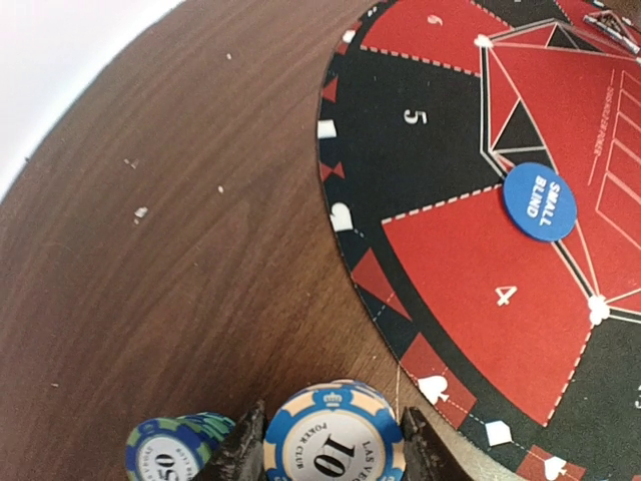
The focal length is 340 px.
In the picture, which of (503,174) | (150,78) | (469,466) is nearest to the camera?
(469,466)

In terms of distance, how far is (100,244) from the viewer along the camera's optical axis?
0.182 meters

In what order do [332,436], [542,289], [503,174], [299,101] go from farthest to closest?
[299,101] → [503,174] → [542,289] → [332,436]

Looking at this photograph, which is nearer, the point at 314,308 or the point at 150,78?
the point at 314,308

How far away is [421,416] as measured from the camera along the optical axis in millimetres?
84

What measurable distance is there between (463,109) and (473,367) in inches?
5.97

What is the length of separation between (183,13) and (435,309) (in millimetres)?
349

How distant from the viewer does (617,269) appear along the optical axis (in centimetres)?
14.9

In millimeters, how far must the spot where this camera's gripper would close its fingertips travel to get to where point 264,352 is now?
70

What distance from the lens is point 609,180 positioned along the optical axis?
16.6 cm

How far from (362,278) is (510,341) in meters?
0.080

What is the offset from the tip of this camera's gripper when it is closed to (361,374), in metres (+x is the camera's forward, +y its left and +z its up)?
(0.056, -0.013, -0.004)

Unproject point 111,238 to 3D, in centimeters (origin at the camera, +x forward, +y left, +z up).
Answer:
(18.3, 13.8, 0.7)

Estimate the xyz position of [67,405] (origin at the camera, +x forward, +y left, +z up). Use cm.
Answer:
(15.0, 16.3, -9.6)

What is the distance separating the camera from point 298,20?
234 mm

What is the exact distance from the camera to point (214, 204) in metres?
0.183

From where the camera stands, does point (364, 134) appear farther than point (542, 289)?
Yes

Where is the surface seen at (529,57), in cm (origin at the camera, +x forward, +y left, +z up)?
(20.4, -15.7, 15.2)

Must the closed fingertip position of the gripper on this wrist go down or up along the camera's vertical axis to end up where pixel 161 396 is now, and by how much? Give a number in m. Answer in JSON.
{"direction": "down", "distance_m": 0.023}

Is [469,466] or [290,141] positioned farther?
[290,141]

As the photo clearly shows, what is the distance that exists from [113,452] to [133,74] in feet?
0.948

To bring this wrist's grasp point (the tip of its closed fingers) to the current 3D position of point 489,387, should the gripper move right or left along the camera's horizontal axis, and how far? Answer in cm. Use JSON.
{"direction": "right", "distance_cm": 7.4}

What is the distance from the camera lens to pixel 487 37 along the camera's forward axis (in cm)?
21.2

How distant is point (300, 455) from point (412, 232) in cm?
11.8

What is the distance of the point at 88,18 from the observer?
0.716 ft

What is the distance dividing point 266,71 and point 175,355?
0.636 ft

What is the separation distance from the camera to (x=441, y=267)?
0.522ft
